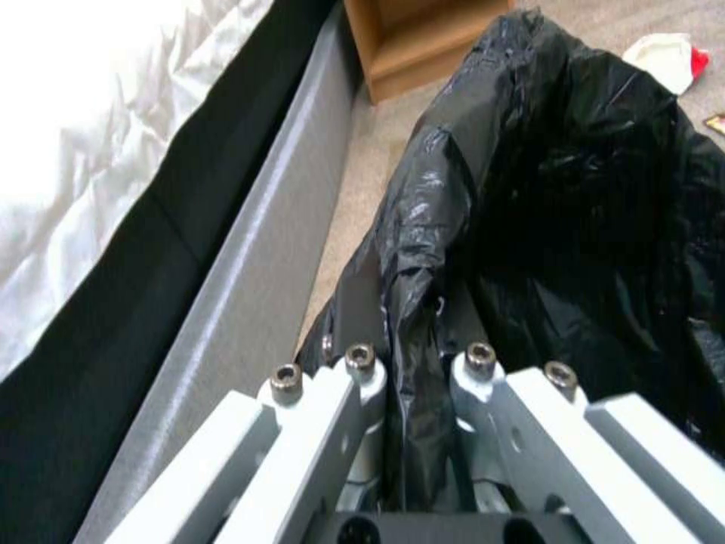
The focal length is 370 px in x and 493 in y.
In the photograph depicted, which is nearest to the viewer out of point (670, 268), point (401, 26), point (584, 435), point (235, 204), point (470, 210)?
point (584, 435)

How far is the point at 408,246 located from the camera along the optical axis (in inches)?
4.22

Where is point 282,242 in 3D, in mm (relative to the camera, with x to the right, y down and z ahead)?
(-132, -35, 624)

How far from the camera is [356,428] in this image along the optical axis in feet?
0.29

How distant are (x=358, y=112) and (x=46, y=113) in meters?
0.85

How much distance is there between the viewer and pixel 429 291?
10.1 cm

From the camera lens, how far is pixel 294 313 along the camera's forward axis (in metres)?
0.64

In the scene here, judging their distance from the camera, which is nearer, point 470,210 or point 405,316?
point 405,316

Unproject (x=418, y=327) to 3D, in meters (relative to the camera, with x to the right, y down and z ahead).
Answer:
(0.015, 0.011, 0.098)

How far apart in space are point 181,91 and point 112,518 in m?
0.36

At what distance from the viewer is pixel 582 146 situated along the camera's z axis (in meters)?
0.15

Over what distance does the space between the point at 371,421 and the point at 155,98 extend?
43.5 centimetres

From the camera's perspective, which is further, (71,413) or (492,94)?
(71,413)

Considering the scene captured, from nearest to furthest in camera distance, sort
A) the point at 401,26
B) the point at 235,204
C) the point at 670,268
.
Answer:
the point at 670,268, the point at 235,204, the point at 401,26

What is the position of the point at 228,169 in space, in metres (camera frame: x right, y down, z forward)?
(-0.210, -0.121, 0.586)

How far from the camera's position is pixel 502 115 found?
13.1 cm

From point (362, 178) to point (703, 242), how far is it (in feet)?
2.43

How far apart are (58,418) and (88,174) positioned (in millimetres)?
168

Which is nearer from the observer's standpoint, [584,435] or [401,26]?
[584,435]

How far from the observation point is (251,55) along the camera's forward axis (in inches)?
26.41

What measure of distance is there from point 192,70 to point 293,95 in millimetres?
363

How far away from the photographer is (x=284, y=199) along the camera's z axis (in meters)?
0.64

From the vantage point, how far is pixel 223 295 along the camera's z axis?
0.49m
